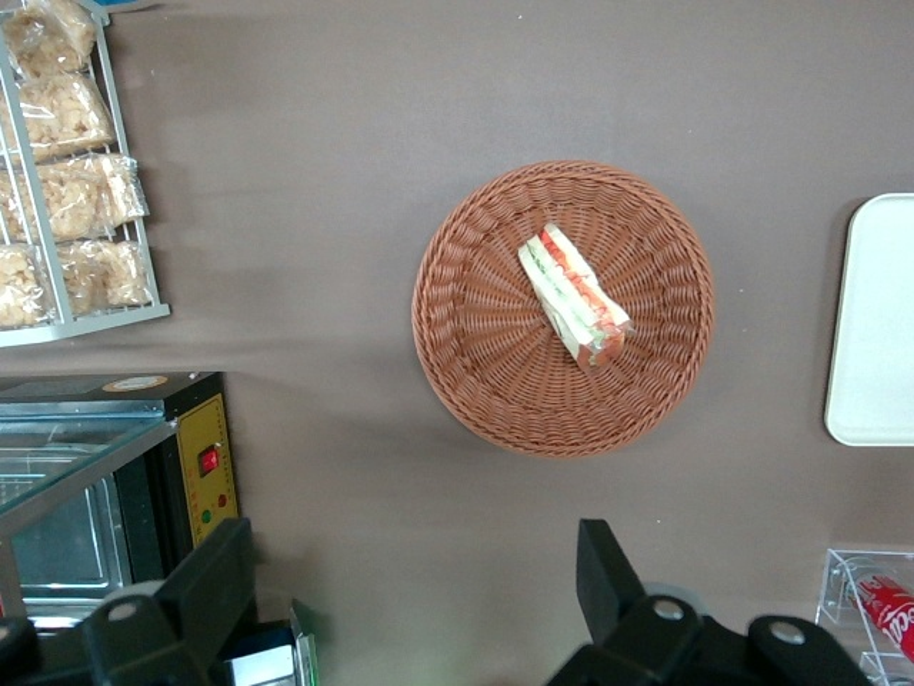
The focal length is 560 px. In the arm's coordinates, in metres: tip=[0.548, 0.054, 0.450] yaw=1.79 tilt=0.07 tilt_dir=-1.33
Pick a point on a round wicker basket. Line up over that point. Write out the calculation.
Round wicker basket: pixel (470, 329)
Going straight down, the gripper lands at: (475, 330)
Error right in the image ≈ -0.005 m
Error up in the image ≈ 0.001 m
Image right, in the arm's axes = (cos(yaw), sin(yaw)) = (cos(1.79), sin(1.79)) = (-0.217, 0.976)
Image up, in the arm's axes = (-sin(yaw), cos(yaw)) = (-0.976, -0.217)
Move = error right × image right + error up × image up = -0.005 × (-0.217, 0.976) + 0.001 × (-0.976, -0.217) = (0.000, -0.005) m
Goal = tip + move = (0.548, 0.054) + (0.000, -0.005) = (0.548, 0.049) m
Length of the move = √(0.000² + (-0.005)²) = 0.005 m
Lined up before the move (within 0.02 m)? 0.005 < 0.02, so yes
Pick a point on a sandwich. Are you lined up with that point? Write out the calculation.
Sandwich: pixel (573, 295)
Going straight down, the gripper lands at: (475, 330)
Error right in the image ≈ 0.092 m
Error up in the image ≈ 0.043 m
Image right, in the arm's axes = (cos(yaw), sin(yaw)) = (cos(1.79), sin(1.79)) = (-0.217, 0.976)
Image up, in the arm's axes = (-sin(yaw), cos(yaw)) = (-0.976, -0.217)
Move = error right × image right + error up × image up = 0.092 × (-0.217, 0.976) + 0.043 × (-0.976, -0.217) = (-0.062, 0.080) m
Goal = tip + move = (0.548, 0.054) + (-0.062, 0.080) = (0.486, 0.134) m
Length of the move = √((-0.062)² + 0.080²) = 0.101 m
Lined up (within 0.02 m)? 0.101 ≥ 0.02, so no
